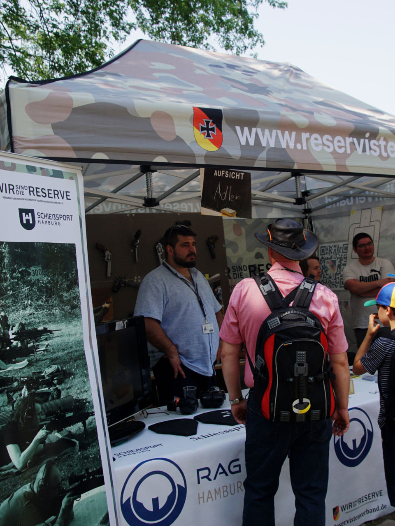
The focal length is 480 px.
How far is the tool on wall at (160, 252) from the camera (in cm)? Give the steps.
Opposite edges: (158, 241), (161, 262)
Actual span ≈ 19.8 cm
Apparent span = √((161 - 158)² + (262 - 241)²) = 21 px
Depth = focal length · actual span / apparent span = 480 · 19.8 / 21 = 452.6 cm
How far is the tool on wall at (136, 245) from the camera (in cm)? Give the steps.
Opposite edges: (138, 229), (134, 262)
Actual span ≈ 30.1 cm
Apparent span = √((138 - 134)² + (262 - 229)²) = 33 px
Depth = focal length · actual span / apparent span = 480 · 30.1 / 33 = 437.8 cm
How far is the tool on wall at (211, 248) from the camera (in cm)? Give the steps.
Opposite edges: (216, 235), (212, 259)
Actual span ≈ 25.0 cm
Apparent span = √((216 - 212)² + (259 - 235)²) = 24 px
Depth = focal length · actual span / apparent span = 480 · 25.0 / 24 = 500.0 cm
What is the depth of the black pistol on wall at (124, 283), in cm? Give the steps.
Opposite edges: (113, 284), (139, 286)
Actual span ≈ 23.0 cm
Apparent span = √((139 - 113)² + (286 - 284)²) = 26 px
Depth = focal length · actual span / apparent span = 480 · 23.0 / 26 = 424.6 cm
